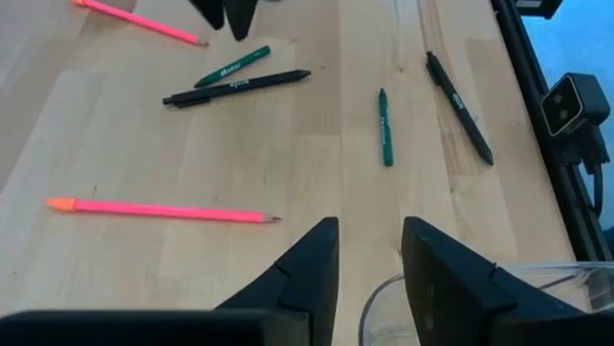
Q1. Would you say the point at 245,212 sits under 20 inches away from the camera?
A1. yes

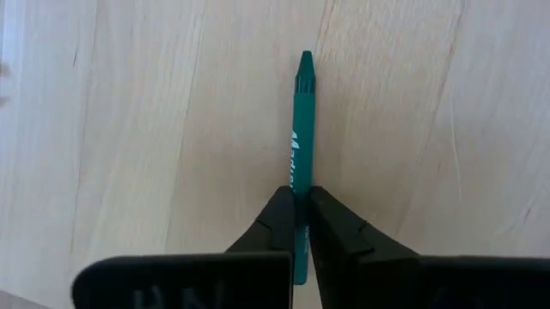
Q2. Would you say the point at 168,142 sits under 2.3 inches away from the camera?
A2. no

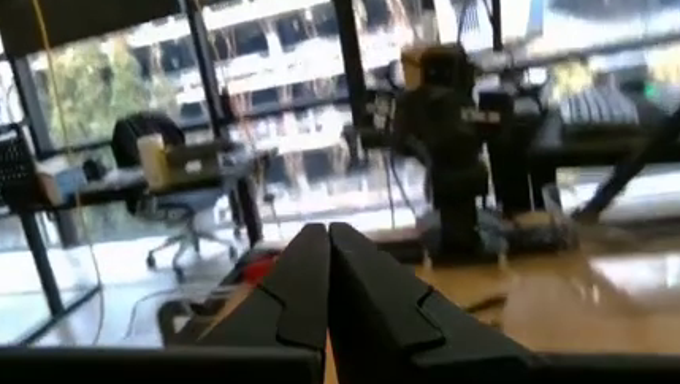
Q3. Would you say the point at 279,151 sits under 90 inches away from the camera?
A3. no

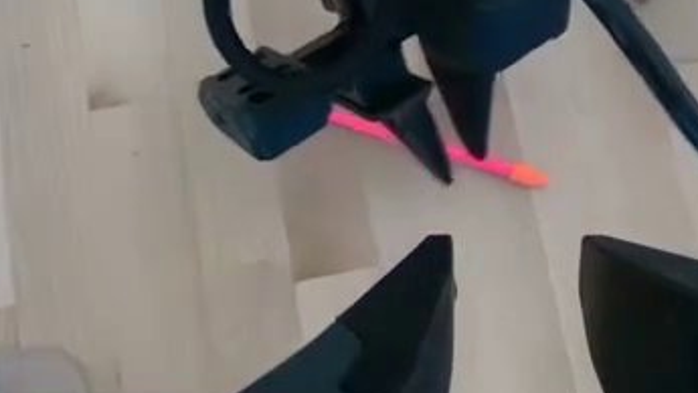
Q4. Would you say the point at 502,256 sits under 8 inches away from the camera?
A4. no

